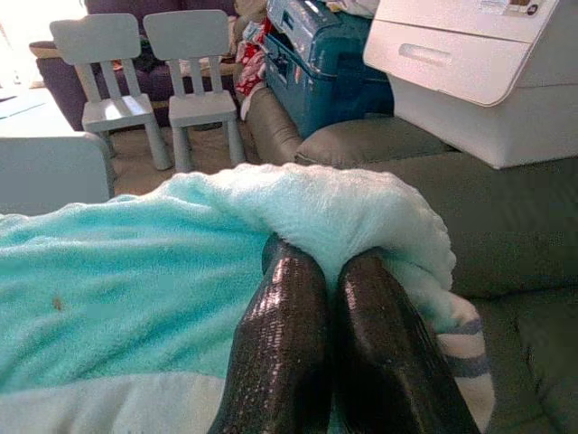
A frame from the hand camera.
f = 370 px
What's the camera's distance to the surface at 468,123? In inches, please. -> approx. 24.8 in
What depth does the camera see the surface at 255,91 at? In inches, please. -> approx. 57.0 in
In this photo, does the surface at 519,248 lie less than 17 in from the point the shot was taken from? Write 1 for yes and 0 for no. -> 0
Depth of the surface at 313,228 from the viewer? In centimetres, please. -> approx. 7.8 cm
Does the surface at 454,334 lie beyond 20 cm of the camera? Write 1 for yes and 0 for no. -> 0
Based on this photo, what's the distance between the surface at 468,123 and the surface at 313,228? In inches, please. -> approx. 25.7 in
